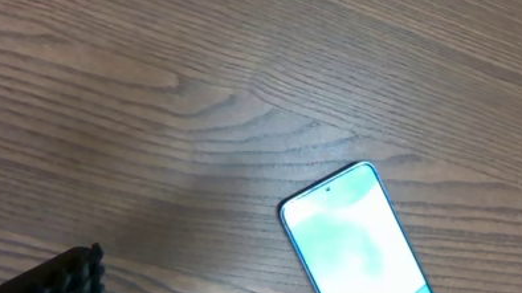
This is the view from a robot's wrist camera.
Lining my fingers up with the phone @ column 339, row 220 takes a sideways move of 2.3 cm to the right.
The distance between the lens and the phone is 29.8 cm.
